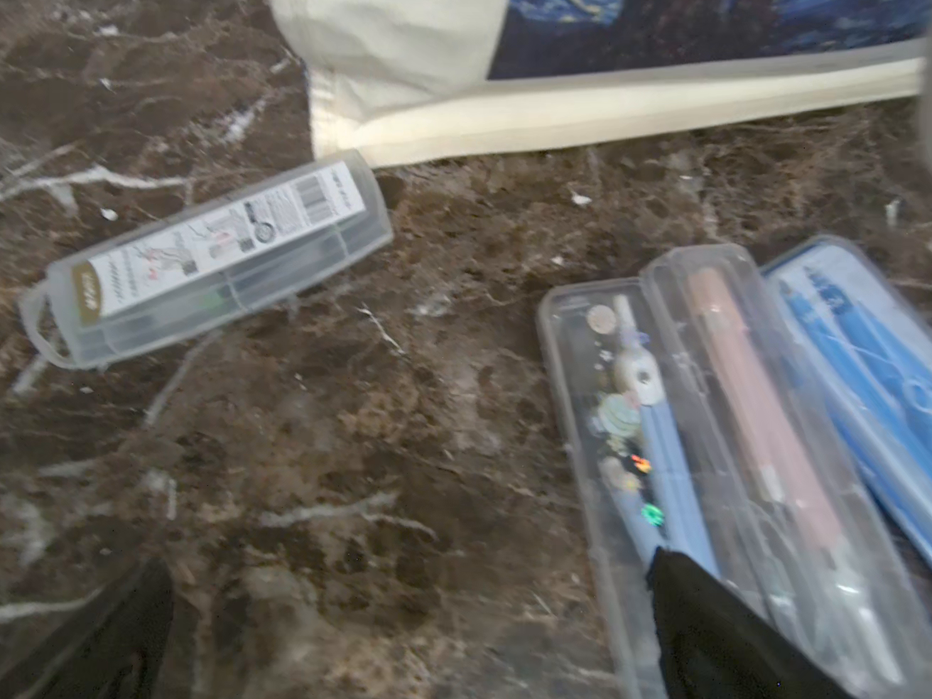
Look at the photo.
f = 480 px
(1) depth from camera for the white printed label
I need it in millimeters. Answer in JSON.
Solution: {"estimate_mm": 182}
